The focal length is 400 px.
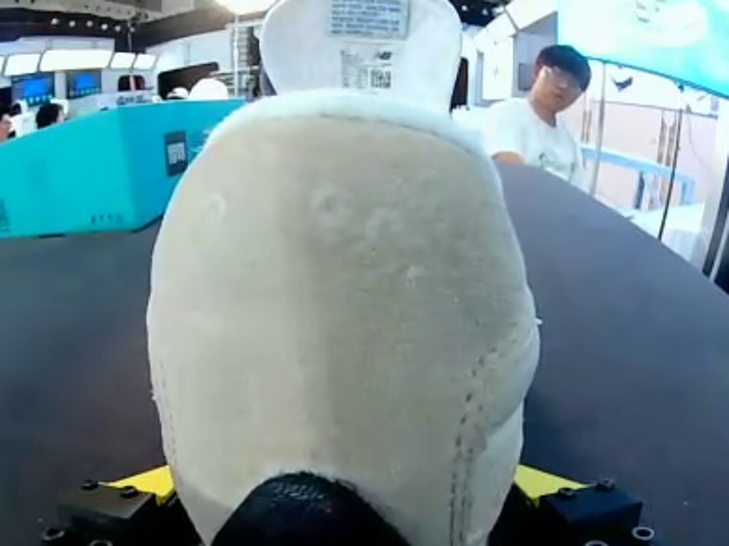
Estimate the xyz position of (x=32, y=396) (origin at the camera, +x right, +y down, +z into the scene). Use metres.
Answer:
(-0.174, 0.060, 0.147)

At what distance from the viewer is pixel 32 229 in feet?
1.274

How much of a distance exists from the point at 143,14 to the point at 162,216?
728.8cm

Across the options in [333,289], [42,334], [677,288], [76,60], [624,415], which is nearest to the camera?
[333,289]

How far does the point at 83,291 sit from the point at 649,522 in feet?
1.228

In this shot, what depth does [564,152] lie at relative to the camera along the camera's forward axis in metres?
1.305

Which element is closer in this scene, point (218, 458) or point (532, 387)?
point (218, 458)

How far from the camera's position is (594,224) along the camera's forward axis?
46.8 centimetres

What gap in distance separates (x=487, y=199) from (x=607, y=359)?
0.636 ft

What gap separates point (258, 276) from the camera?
0.185ft

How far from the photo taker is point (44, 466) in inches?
4.38

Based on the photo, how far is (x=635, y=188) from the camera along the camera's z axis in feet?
7.650

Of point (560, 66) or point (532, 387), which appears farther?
point (560, 66)

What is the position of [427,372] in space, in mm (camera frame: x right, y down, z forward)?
(9, 15, 57)

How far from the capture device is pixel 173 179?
448mm

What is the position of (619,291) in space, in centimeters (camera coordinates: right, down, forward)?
(21.2, 1.0, 28.2)

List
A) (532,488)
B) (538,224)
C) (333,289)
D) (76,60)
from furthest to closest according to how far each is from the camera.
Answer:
(76,60) > (538,224) > (532,488) > (333,289)

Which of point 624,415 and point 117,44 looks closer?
point 624,415

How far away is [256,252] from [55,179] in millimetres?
474

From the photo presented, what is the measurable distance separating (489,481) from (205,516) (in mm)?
54

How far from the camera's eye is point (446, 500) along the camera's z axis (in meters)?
0.057

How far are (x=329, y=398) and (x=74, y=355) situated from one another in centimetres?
20.9

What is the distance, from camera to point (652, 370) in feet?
0.613
